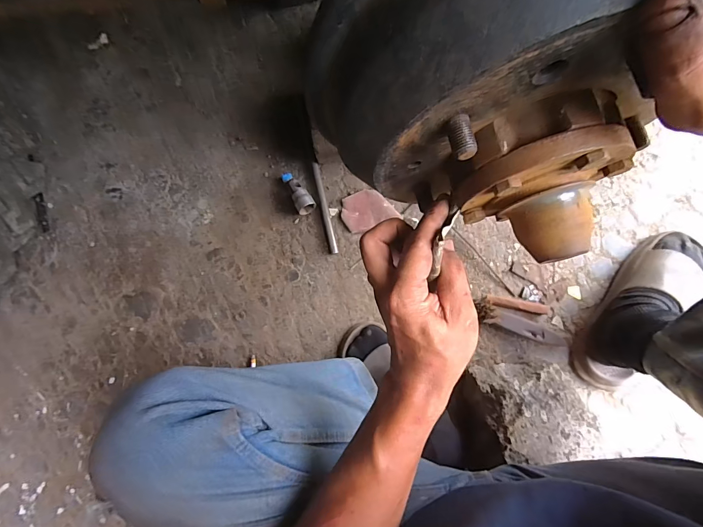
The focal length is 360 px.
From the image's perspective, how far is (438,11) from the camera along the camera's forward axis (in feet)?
0.532

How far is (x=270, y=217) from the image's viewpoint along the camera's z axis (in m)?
0.697

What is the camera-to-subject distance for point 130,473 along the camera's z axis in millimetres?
284

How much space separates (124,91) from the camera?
2.357 ft

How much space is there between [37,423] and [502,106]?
908 millimetres

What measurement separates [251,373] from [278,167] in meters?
0.431

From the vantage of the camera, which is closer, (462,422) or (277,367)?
(277,367)

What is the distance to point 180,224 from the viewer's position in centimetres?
70.8

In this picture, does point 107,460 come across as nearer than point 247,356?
Yes

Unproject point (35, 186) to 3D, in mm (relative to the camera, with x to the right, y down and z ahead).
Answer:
(-584, -143, 663)

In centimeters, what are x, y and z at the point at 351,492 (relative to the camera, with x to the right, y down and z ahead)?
(0.0, 17.9, 27.9)

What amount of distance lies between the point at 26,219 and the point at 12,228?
1.51 inches

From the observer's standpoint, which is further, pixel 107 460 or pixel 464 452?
pixel 464 452

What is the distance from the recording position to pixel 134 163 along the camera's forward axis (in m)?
0.724

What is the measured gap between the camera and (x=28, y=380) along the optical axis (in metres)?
0.675

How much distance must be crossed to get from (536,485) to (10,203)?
86.0cm

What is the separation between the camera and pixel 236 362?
2.211 feet

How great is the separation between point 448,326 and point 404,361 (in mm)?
45

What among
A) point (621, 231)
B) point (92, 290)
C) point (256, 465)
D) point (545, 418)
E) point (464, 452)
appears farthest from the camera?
point (92, 290)

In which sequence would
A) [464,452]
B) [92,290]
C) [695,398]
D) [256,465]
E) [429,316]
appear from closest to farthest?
[429,316], [256,465], [695,398], [464,452], [92,290]

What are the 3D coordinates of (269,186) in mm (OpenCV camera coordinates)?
(-161, -150, 702)

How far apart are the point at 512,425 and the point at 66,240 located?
869mm

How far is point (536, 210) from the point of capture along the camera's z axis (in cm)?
23.6
